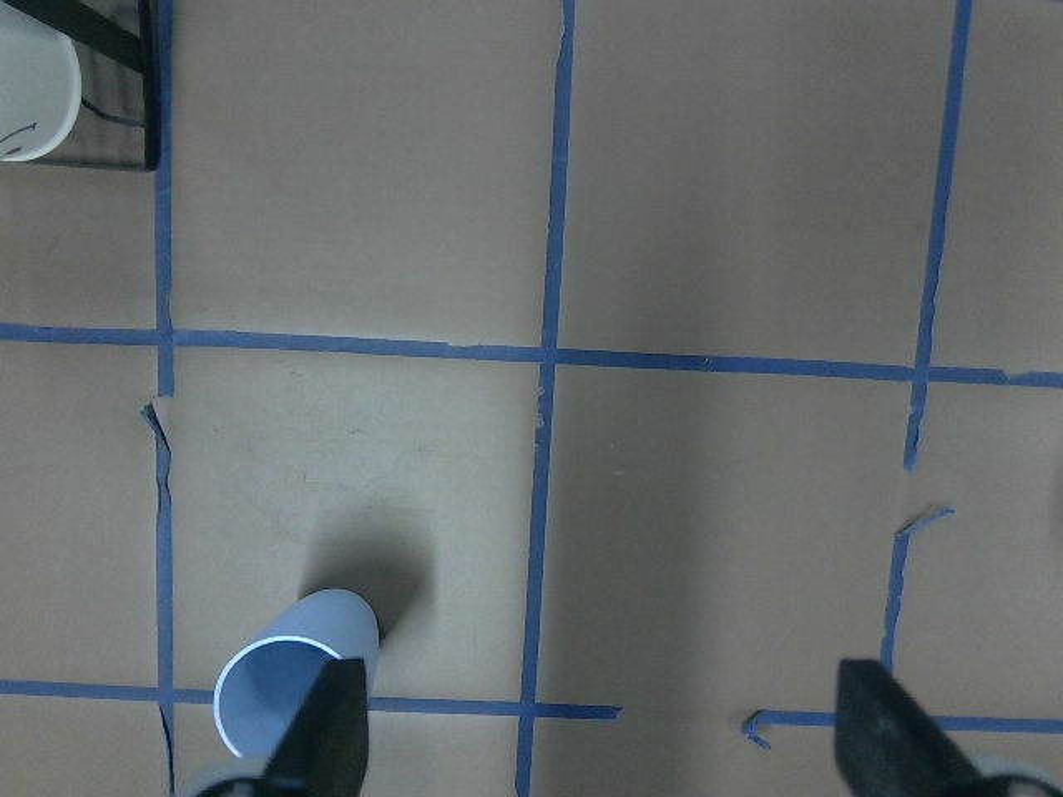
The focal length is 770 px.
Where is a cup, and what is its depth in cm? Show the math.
Pixel: (263, 684)
Edges: (215, 722), (376, 619)
Apparent size = √((376 − 215)² + (722 − 619)²) = 191 px
Real size ≈ 10.8 cm
Distance from the camera = focal length × real size / apparent size = 770 × 10.8 / 191 = 43.5 cm
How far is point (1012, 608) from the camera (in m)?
0.516
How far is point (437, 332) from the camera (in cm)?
48.4
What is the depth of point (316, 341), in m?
0.483
